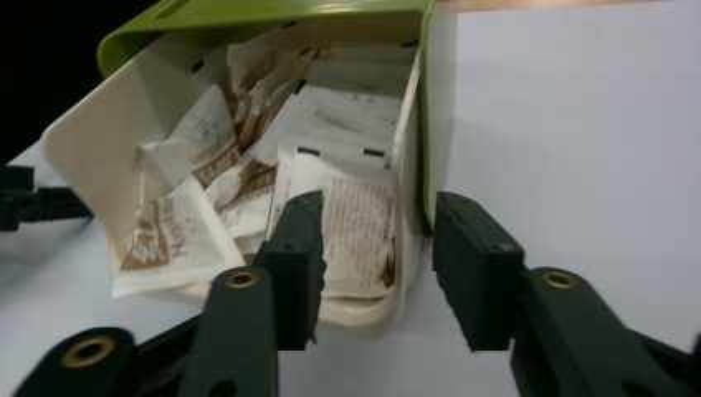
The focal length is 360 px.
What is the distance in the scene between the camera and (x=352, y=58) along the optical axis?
0.19 m

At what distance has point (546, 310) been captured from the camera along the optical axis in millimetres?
62

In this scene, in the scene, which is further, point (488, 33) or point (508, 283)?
point (488, 33)

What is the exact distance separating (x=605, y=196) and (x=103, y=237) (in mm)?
335

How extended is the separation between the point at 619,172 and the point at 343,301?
0.19 meters

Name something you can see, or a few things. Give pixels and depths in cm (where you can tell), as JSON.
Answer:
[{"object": "sachet", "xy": [356, 215], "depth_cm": 15.5}, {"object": "box", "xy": [409, 199]}]

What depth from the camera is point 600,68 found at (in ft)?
0.92

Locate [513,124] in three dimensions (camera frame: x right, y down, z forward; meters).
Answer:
(0.119, -0.054, 0.258)

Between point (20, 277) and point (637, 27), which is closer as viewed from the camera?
point (20, 277)

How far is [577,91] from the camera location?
0.27 m

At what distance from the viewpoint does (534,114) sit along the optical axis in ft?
0.85

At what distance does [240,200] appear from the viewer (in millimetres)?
178

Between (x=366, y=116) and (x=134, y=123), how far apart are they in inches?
4.24

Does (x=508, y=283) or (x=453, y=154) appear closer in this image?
(x=508, y=283)

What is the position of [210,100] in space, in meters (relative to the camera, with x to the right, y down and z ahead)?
(-0.074, -0.053, 0.191)

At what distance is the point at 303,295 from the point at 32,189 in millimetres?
353

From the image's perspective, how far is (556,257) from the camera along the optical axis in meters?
0.18

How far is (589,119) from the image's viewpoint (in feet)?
0.81
